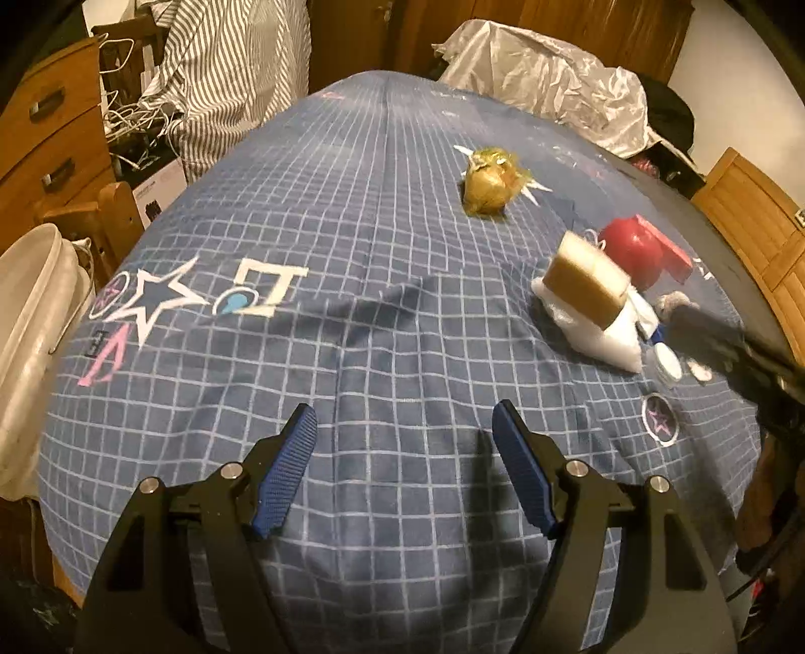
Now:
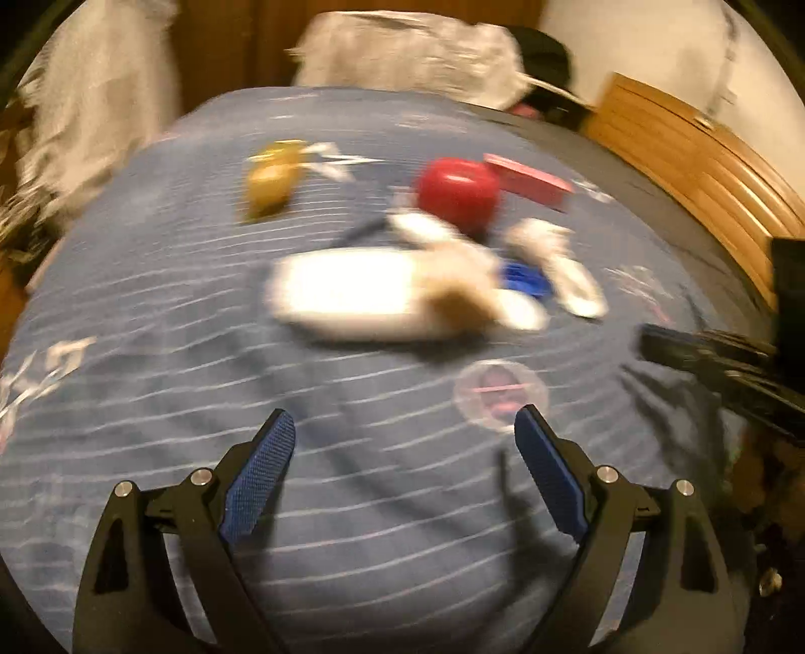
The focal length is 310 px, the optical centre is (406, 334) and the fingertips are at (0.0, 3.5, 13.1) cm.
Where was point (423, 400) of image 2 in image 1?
[625, 409]
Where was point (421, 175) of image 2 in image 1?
[609, 226]
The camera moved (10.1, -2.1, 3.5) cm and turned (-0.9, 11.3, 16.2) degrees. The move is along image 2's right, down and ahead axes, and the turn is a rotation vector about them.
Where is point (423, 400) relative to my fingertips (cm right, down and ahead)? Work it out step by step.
Same point in image 1: (625, 409)
Lens distortion: too large to triangulate
Depth by eye ≈ 13.8 cm
Right of the camera = (x - centre x) * depth / focal length = (423 - 406) * 13.8 / 310 = 0.8 cm
Down from the camera = (y - centre y) * depth / focal length = (400 - 334) * 13.8 / 310 = 2.9 cm
From the fingertips = (right, down, depth) - fingertips = (0.8, 2.9, 13.8) - (0.0, 3.5, 13.1) = (0.8, -0.6, 0.7) cm
Is that point where the fingertips would close? maybe
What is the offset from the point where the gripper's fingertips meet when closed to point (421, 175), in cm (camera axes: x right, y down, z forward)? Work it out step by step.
Same point in image 1: (609, 226)
Lens distortion: too large to triangulate
Depth by eye ≈ 23.0 cm
Right of the camera ≈ 1.2 cm
Down from the camera ≈ -13.1 cm
From the fingertips = (right, down, depth) - fingertips = (1.2, -13.1, 23.0) - (0.0, 3.5, 13.1) = (1.2, -16.6, 9.9) cm
Is that point where the fingertips would close? no
